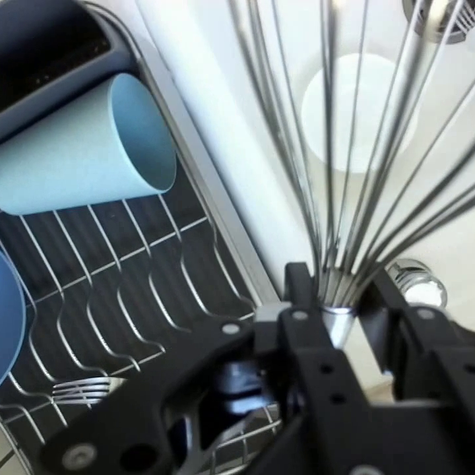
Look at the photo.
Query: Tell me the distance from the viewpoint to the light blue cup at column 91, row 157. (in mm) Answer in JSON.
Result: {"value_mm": 325}
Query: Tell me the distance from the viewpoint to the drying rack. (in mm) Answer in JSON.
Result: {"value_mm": 427}
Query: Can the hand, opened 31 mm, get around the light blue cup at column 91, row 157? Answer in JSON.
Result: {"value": false}
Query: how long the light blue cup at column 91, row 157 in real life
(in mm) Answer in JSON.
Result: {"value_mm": 141}
